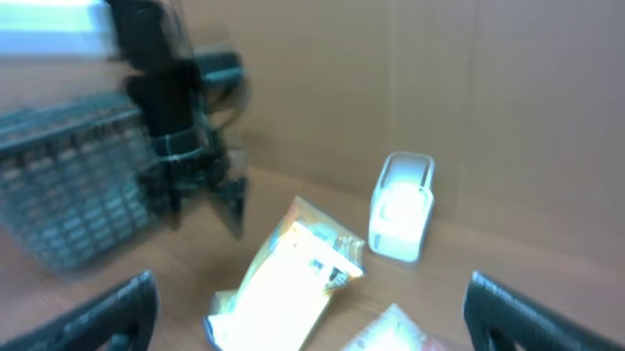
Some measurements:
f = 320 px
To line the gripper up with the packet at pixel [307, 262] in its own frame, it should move 6 millimetres left and 229 millimetres down.
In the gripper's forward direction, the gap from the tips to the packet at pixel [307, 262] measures 284 millimetres.
